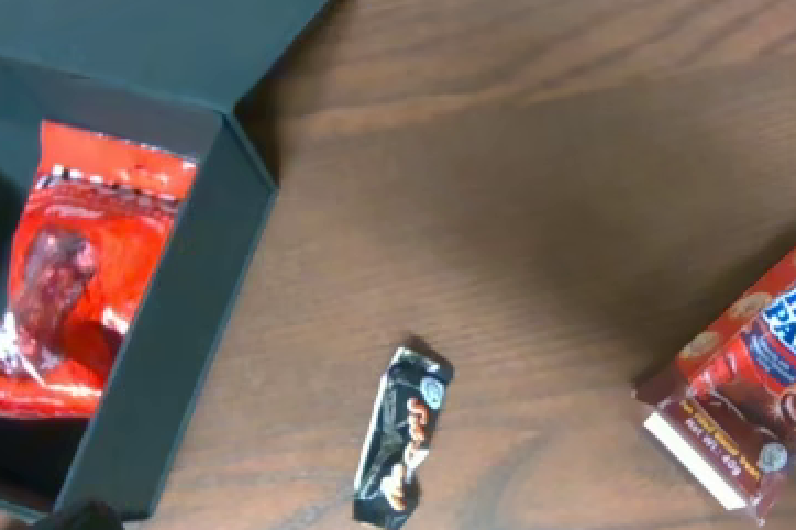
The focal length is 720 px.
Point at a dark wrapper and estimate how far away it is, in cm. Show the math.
Location: (416, 379)
Opposite edges: (376, 524), (423, 357)
Size in pixels = √((423 − 376)² + (524 − 357)²) = 173 px
Physical size ≈ 7.9 cm
Depth = focal length × physical size / size in pixels = 720 × 7.9 / 173 = 32.9 cm
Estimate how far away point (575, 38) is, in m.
0.410
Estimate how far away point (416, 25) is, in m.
0.413
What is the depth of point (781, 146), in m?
0.391
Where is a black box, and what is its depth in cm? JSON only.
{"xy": [97, 16], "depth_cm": 33.5}
